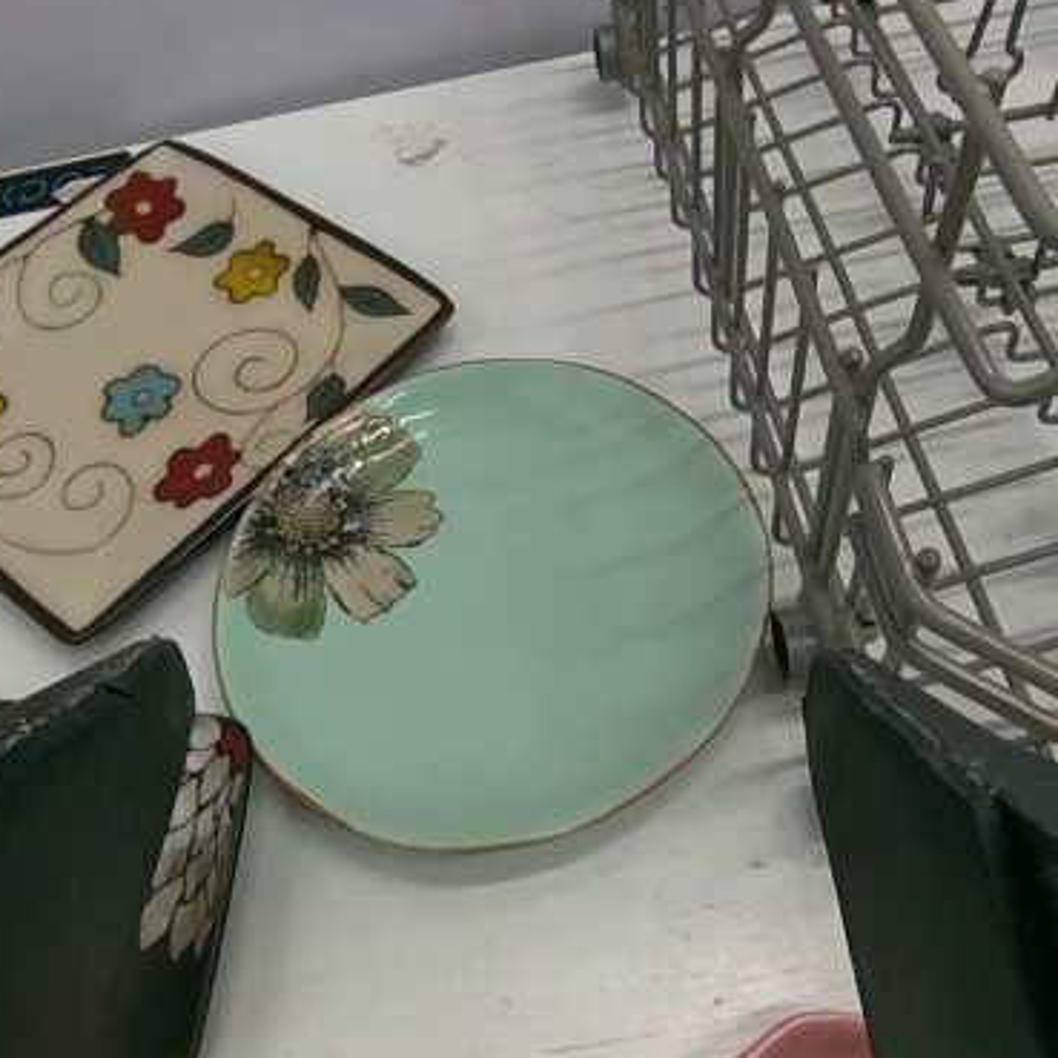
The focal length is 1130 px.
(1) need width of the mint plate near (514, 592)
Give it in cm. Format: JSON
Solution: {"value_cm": 19.5}
